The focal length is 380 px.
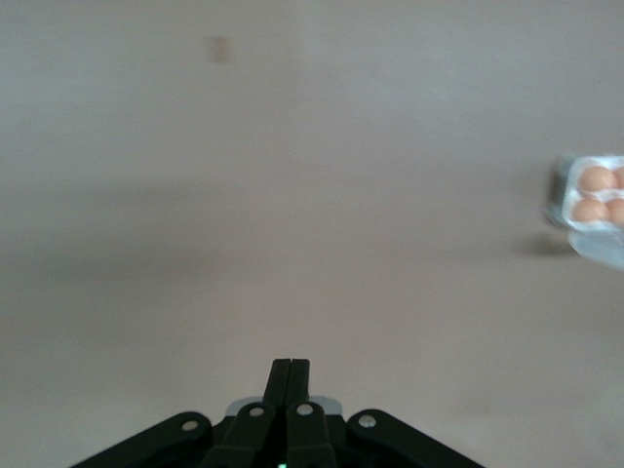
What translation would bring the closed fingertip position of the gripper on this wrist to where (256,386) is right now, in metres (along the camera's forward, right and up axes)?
(0.448, -0.084, -0.179)

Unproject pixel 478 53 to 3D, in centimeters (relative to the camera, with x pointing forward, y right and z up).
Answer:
(49.2, 21.4, 24.3)

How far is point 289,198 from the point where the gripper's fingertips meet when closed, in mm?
382

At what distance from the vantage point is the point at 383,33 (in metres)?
0.476

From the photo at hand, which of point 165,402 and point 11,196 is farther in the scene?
point 165,402

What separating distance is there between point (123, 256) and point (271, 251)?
20.9cm

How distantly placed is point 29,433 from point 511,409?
812mm

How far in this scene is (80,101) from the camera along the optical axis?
1.540 feet

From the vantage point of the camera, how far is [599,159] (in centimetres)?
51.0

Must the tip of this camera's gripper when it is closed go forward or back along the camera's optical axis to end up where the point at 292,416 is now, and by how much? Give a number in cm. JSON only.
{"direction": "back", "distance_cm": 5.0}

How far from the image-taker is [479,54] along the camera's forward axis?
493 mm

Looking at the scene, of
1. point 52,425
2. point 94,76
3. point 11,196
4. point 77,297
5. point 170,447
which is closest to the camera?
point 170,447

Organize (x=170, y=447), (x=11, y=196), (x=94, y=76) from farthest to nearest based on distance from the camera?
(x=11, y=196)
(x=94, y=76)
(x=170, y=447)

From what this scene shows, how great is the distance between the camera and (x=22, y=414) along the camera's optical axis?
0.590m

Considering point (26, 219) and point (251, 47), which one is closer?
point (251, 47)

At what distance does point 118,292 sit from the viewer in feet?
1.792

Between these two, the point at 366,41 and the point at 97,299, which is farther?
the point at 97,299

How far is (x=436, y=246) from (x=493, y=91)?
0.227 m

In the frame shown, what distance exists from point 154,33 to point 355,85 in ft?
0.836

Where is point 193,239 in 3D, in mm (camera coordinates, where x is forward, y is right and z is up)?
(533, -171, -2)

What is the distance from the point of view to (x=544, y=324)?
62.4 centimetres

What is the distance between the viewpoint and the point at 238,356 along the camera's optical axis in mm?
593

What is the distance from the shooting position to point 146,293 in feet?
1.805

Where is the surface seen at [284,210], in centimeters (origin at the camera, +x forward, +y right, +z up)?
(53.2, -4.3, 3.9)

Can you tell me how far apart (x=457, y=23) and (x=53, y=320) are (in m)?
0.695

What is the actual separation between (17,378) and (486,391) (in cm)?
75.9

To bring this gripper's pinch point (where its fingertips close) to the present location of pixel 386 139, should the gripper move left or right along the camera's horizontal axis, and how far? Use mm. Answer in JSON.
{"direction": "right", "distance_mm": 108}
